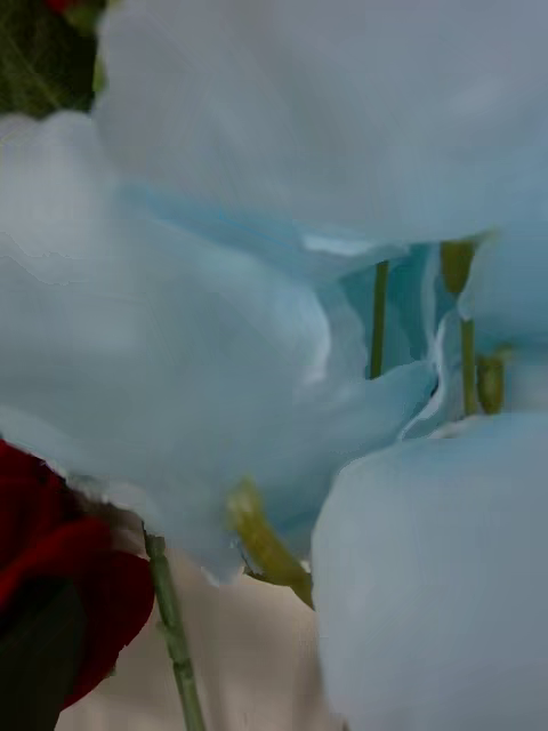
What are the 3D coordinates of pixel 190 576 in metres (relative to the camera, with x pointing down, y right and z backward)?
(0.061, -0.023, -0.129)

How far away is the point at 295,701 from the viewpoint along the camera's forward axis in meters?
0.127

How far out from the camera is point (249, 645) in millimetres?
128

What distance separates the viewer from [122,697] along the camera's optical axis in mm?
147

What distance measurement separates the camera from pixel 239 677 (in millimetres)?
131

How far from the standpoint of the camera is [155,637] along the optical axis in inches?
5.42

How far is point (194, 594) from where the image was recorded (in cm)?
13.0

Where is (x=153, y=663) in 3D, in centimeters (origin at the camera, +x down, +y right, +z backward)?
(9.3, -3.6, -14.0)

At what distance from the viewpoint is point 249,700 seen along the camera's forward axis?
13.1 cm

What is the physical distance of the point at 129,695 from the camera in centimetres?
14.5

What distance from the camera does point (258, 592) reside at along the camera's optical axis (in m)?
0.124
